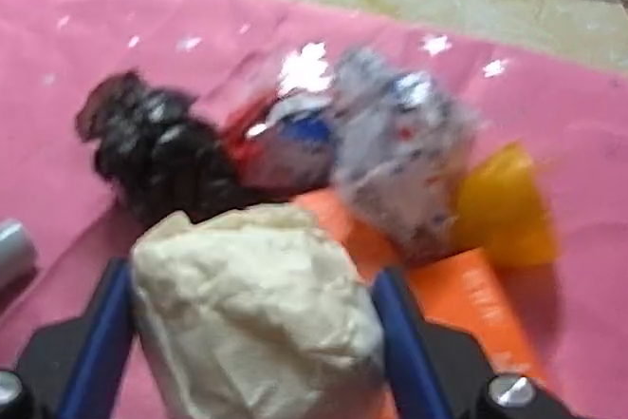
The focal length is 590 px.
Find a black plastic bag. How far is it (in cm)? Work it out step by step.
Pixel: (157, 144)
Edges: (120, 200), (210, 123)
Apparent size = √((210 − 120)² + (200 − 123)²) = 118 px
Actual size ≈ 4.1 cm
Distance = focal length × actual size ÷ apparent size = 590 × 4.1 ÷ 118 = 20.5 cm
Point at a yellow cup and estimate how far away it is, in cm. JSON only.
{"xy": [509, 196], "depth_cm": 16.6}
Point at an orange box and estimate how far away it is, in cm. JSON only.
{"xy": [481, 301], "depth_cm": 15.0}
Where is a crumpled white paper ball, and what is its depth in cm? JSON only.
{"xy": [258, 330], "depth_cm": 9.7}
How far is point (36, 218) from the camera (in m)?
0.218
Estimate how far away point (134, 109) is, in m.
0.201
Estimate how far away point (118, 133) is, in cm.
19.0
